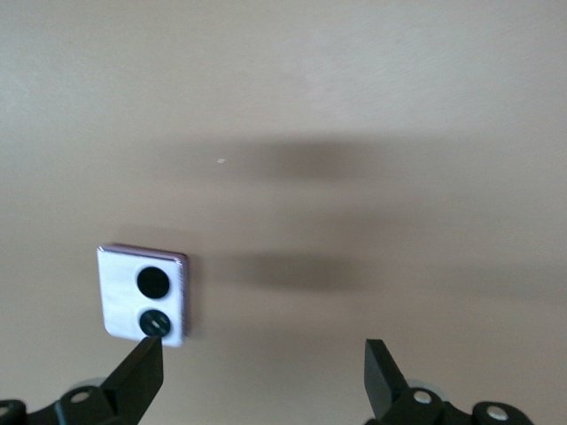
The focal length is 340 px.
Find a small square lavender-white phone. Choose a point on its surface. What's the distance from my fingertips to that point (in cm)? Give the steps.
Where the fingertips would meet: at (264, 346), depth ~ 16.4 cm
Small square lavender-white phone: at (144, 282), depth ~ 28.5 cm
Forward = object depth - fingertip depth = 28.5 - 16.4 = 12.1 cm
Right of the fingertips ~ -10.7 cm
Down from the fingertips ~ -0.7 cm
Total distance = sqrt(forward**2 + right**2 + down**2) = sqrt(12.1**2 + (-10.7)**2 + (-0.7)**2) = 16.2 cm
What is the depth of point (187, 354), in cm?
31.8
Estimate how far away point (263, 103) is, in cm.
24.2
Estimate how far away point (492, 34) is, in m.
0.208
